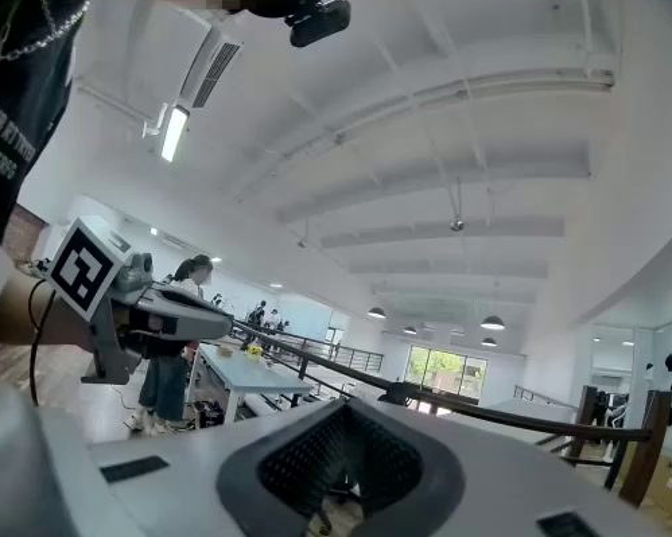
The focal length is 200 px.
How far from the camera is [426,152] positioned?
2.311 metres

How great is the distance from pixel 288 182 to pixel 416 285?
4.638 metres

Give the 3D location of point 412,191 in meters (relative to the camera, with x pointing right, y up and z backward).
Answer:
(1.086, 1.130, -2.767)

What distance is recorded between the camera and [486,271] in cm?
406.9

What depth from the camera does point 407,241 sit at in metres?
4.330

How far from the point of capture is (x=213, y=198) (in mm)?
3903

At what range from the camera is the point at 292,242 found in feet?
17.435

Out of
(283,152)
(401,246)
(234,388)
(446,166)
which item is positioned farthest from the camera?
(401,246)

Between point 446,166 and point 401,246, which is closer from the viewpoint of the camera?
point 446,166

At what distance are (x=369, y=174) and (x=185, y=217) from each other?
11.724ft

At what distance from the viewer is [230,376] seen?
1321mm

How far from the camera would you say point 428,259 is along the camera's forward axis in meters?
4.827

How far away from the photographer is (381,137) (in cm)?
232.5

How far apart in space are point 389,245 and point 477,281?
8.293 feet

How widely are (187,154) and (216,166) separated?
23.17 inches

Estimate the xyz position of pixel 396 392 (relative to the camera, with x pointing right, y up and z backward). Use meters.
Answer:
(0.407, -0.841, -1.192)

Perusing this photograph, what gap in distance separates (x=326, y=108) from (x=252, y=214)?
10.312 feet

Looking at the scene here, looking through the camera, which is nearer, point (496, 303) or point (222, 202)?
point (222, 202)

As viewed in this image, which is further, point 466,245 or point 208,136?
point 466,245

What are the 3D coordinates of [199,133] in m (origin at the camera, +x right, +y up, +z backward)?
(-2.093, 2.107, -2.609)

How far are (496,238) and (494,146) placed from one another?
203.8cm

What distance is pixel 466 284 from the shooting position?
4915mm

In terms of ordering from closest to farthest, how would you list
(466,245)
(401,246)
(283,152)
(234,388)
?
(234,388) < (283,152) < (466,245) < (401,246)
